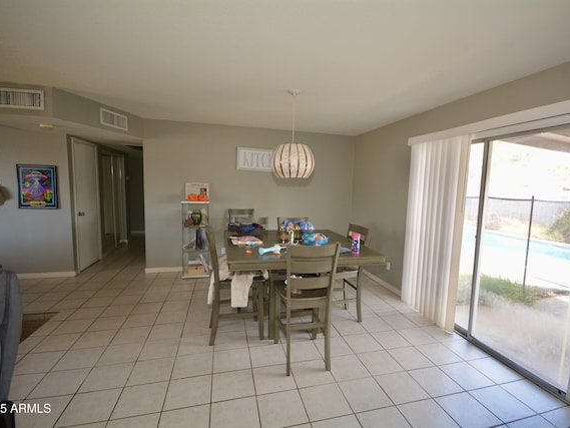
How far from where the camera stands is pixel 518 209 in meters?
2.39

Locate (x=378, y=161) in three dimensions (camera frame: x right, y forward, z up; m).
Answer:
(1.48, 4.38, 0.82)

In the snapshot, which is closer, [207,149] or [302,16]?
[302,16]

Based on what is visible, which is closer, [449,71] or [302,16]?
[302,16]

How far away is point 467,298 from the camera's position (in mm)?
2855

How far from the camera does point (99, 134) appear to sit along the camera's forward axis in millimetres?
4036

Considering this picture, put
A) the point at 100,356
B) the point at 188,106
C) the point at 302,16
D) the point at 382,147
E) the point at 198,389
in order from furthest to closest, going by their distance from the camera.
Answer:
the point at 382,147 > the point at 188,106 > the point at 100,356 > the point at 198,389 > the point at 302,16

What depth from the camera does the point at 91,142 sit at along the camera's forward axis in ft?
16.0

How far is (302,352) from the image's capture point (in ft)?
8.21

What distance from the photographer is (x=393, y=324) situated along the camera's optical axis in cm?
301

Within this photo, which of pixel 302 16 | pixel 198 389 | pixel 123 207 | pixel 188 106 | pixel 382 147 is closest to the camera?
pixel 302 16

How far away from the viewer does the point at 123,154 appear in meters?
6.65

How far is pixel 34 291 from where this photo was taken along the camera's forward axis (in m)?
3.81

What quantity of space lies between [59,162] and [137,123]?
121 cm

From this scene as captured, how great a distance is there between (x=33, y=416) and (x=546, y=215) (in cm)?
390

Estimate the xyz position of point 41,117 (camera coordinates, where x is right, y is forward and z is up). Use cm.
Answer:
(-250, 304, 99)

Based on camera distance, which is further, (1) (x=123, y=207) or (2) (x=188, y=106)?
(1) (x=123, y=207)

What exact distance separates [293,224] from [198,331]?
4.98 ft

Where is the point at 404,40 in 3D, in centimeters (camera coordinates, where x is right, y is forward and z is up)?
(77, 176, 111)

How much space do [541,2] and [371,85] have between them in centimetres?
135

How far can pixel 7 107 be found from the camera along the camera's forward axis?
9.58ft

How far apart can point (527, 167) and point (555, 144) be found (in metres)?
0.27

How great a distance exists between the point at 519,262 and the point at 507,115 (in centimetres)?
128
